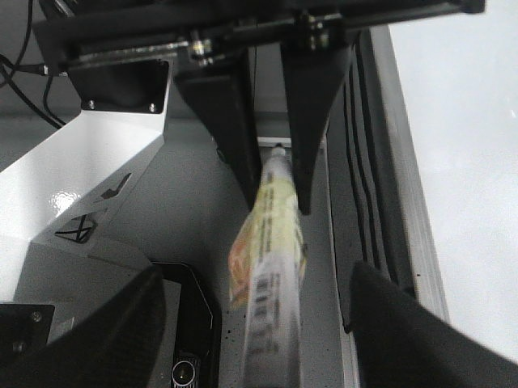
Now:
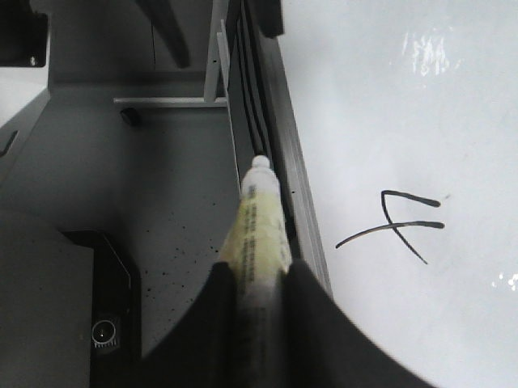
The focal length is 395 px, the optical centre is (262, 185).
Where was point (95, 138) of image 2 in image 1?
[192, 173]
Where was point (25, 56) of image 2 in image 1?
[145, 103]
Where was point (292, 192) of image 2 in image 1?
[417, 275]
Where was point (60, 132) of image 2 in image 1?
[163, 166]
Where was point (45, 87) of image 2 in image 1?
[161, 133]
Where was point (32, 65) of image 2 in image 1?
[151, 111]
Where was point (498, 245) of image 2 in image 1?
out of view
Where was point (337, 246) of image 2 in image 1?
hidden
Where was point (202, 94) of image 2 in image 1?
hidden
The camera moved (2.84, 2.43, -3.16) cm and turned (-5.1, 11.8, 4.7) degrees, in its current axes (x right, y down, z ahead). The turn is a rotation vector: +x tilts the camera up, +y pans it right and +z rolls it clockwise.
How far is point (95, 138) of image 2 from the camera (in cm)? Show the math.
In image 1: (192, 173)
Lens distortion: small
Without the rotation = (192, 173) rotated by (5.1, -11.8, -4.7) degrees = (101, 145)
Parallax in y = 145 - 138 = 7 px, too small to triangulate
Depth by eye ≈ 121.6 cm
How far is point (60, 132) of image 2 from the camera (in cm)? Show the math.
In image 1: (163, 166)
Lens distortion: small
Without the rotation = (163, 166) rotated by (5.1, -11.8, -4.7) degrees = (66, 140)
Parallax in y = 140 - 132 = 8 px, too small to triangulate
Depth by eye ≈ 120.8 cm
